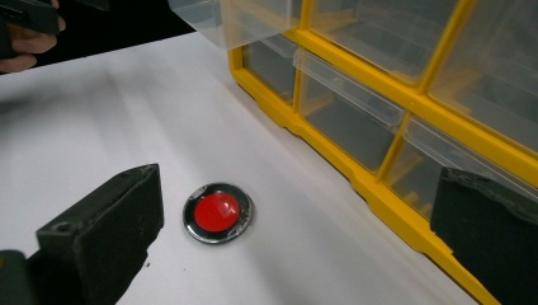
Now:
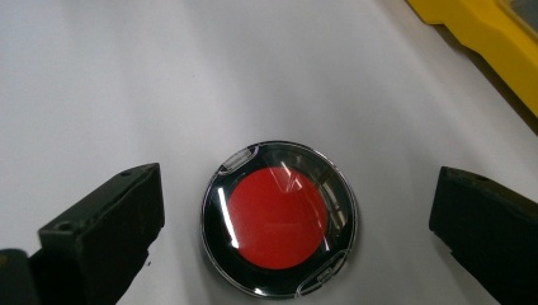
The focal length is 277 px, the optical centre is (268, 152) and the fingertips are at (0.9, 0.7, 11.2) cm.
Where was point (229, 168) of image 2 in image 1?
[193, 196]
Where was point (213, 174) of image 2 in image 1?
[187, 200]
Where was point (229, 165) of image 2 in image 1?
[193, 195]
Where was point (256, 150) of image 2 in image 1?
[205, 188]
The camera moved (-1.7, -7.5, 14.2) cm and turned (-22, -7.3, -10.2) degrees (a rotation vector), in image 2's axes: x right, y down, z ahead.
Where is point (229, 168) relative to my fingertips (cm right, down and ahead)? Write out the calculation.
In image 1: (193, 196)
Lens distortion: small
Without the rotation = (193, 196) rotated by (22, 7.3, 10.2) degrees = (232, 78)
Disparity in y = 78 - 168 = -90 px
Pixels from centre = 78 - 152 = -74 px
Depth = (focal length × move down - pixels from centre × move ahead) / disparity = (277 × (-7.5) - (-74) × 14.2) / (-90) = (-2077.5 - (-1050.8)) / (-90) = -1026.7 / (-90) = 11.4 cm
Right of the camera = (x - centre x) × depth / focal length = (229 - 268) × 11.4 / 277 = -1.6 cm
Down from the camera = (y - centre y) × depth / focal length = (168 - 152) × 11.4 / 277 = 0.7 cm
From the fingertips = (right, down, depth) - fingertips = (-1.6, 0.7, 11.4) - (0.9, 0.7, 11.2) = (-2.5, 0.0, 0.2) cm
Would the fingertips close on that exact spot? maybe
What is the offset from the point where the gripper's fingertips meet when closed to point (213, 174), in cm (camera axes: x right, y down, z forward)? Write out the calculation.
In image 1: (187, 200)
Lens distortion: small
Without the rotation = (187, 200) rotated by (22, 7.3, 10.2) degrees = (226, 81)
Disparity in y = 81 - 174 = -93 px
Pixels from centre = 81 - 152 = -71 px
Depth = (focal length × move down - pixels from centre × move ahead) / disparity = (277 × (-7.5) - (-71) × 14.2) / (-93) = (-2077.5 - (-1008.2)) / (-93) = -1069.3 / (-93) = 11.5 cm
Right of the camera = (x - centre x) × depth / focal length = (213 - 268) × 11.5 / 277 = -2.3 cm
Down from the camera = (y - centre y) × depth / focal length = (174 - 152) × 11.5 / 277 = 0.9 cm
From the fingertips = (right, down, depth) - fingertips = (-2.3, 0.9, 11.5) - (0.9, 0.7, 11.2) = (-3.2, 0.2, 0.3) cm
Would the fingertips close on that exact spot? maybe
